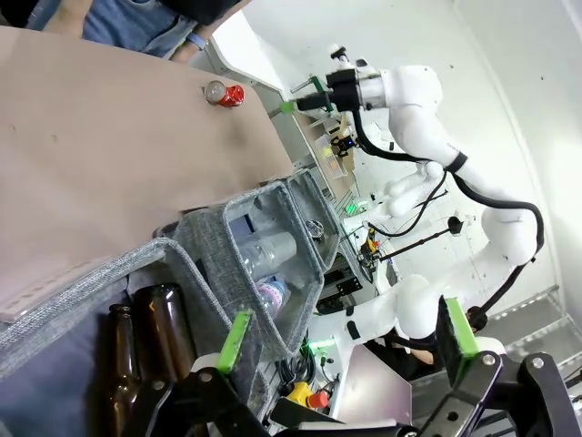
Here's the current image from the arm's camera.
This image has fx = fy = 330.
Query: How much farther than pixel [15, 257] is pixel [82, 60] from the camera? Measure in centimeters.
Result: 15.5
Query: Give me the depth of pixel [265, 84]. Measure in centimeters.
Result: 126.7
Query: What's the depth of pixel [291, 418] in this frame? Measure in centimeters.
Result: 57.0
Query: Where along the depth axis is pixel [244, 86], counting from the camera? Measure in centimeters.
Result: 97.4
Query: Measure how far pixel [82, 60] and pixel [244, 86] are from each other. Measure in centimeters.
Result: 64.3
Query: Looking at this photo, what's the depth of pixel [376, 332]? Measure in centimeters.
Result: 87.4
